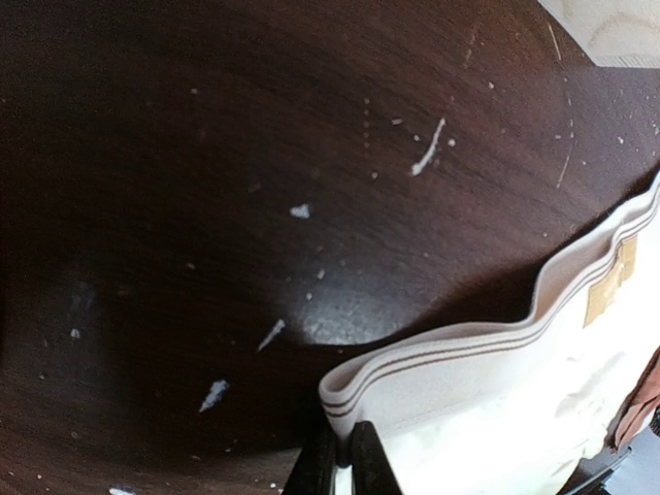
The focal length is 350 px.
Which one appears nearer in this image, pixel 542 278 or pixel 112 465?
pixel 112 465

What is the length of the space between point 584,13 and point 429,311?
104 mm

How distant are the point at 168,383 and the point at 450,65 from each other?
0.10 metres

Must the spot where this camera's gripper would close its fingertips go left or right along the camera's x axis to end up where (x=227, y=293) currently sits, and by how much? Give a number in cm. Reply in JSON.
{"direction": "left", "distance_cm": 2.5}

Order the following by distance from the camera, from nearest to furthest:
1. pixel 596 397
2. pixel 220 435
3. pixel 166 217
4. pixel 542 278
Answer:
pixel 166 217
pixel 220 435
pixel 542 278
pixel 596 397

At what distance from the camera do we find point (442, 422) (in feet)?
0.35

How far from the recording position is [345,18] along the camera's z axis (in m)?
0.06

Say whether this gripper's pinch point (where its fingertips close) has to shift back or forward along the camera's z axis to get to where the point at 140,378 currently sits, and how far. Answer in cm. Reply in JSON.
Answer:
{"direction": "back", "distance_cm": 2.4}

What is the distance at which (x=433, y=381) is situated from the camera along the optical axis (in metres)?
0.10

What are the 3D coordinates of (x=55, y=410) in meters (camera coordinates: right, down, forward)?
(-0.073, 0.039, 0.062)

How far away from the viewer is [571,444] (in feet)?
0.62

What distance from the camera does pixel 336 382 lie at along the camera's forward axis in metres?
0.09

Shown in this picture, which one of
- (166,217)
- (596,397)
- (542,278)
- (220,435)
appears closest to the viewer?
(166,217)

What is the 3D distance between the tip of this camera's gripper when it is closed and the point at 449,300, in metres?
0.05

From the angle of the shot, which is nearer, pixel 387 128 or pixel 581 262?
pixel 387 128

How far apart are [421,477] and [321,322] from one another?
0.306 feet

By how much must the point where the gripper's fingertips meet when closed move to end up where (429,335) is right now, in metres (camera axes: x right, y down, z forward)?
(0.024, -0.030, 0.001)

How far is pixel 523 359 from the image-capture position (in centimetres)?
10.3

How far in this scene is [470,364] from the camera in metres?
0.10

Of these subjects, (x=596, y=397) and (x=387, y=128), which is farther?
(x=596, y=397)

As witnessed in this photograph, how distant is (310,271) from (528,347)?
7.8 centimetres

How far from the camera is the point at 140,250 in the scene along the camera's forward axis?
0.201ft

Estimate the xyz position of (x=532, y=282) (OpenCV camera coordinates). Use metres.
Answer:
(0.068, 0.009, 0.109)

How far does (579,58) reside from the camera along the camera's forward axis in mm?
87

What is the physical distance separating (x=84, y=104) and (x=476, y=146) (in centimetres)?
9.0

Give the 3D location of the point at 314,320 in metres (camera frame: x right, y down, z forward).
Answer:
(-0.006, 0.015, 0.081)

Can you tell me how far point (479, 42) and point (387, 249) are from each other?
0.06 meters
